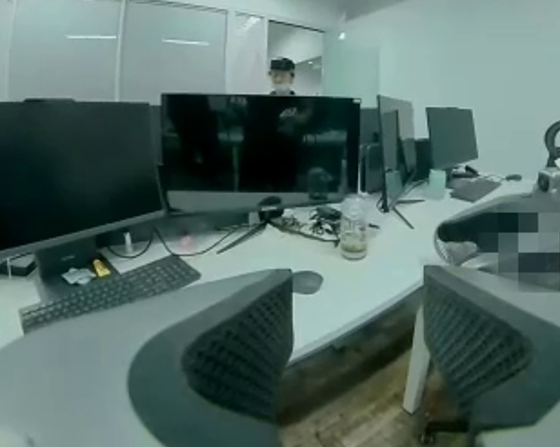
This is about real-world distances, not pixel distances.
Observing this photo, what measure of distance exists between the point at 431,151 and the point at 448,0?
230.9 centimetres

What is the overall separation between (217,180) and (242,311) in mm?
788

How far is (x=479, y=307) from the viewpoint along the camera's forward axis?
7.2 cm

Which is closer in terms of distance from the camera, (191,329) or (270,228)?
(191,329)

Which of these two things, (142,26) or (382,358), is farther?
(142,26)

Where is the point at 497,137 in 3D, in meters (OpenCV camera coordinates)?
(1.991, -0.695, 1.924)

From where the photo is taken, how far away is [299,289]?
67.9 cm

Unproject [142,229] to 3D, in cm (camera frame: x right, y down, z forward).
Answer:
(-43.9, 3.6, 90.9)

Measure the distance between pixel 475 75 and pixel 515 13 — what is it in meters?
0.741

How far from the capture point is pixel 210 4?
258.2 centimetres

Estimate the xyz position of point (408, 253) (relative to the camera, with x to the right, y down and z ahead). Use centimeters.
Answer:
(36.9, 10.5, 77.4)

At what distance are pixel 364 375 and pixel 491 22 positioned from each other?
118.71 inches

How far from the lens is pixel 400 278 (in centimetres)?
67.2

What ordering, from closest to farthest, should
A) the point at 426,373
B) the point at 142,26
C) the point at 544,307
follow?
the point at 544,307, the point at 426,373, the point at 142,26

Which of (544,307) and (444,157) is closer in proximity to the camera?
(544,307)

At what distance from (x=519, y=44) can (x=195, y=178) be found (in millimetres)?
2766

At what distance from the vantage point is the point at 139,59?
259.1cm

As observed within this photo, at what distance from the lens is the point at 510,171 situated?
1.916 metres

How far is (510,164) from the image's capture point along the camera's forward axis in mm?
1901

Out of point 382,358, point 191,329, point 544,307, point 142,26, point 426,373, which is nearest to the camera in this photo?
point 544,307

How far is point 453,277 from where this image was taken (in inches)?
3.77

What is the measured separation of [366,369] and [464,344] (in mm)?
1423

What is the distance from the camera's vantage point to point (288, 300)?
4.82 inches
